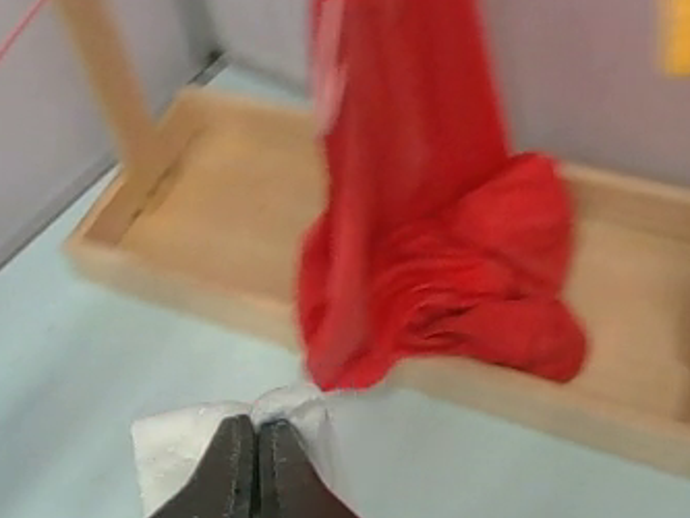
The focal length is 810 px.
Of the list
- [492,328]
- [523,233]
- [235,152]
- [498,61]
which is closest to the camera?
[492,328]

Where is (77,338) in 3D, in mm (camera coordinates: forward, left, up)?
(742, 252, -75)

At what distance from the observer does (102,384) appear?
27.81 inches

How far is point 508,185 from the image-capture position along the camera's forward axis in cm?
69.1

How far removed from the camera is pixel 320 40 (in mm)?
399

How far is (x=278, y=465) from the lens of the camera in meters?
0.113

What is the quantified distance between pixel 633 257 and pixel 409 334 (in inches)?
9.38

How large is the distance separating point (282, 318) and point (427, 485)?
179mm

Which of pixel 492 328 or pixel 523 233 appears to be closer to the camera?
pixel 492 328

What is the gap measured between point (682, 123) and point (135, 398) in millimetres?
511

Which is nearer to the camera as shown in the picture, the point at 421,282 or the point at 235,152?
the point at 421,282

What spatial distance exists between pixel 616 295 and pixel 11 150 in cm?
62.4

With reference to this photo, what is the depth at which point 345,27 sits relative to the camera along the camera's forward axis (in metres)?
0.390

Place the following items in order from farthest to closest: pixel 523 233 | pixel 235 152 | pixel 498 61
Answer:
1. pixel 235 152
2. pixel 498 61
3. pixel 523 233

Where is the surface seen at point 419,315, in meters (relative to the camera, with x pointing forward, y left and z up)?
(0.614, -0.055, -0.044)

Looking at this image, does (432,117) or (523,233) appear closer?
(432,117)

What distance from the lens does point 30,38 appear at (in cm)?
82.3

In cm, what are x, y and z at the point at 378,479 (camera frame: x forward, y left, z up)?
(62.6, -2.6, -17.3)

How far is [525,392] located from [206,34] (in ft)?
2.025

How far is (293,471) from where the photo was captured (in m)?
0.110

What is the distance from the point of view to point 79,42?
666mm

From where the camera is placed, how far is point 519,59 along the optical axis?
74.9 centimetres

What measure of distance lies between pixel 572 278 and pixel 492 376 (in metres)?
0.151
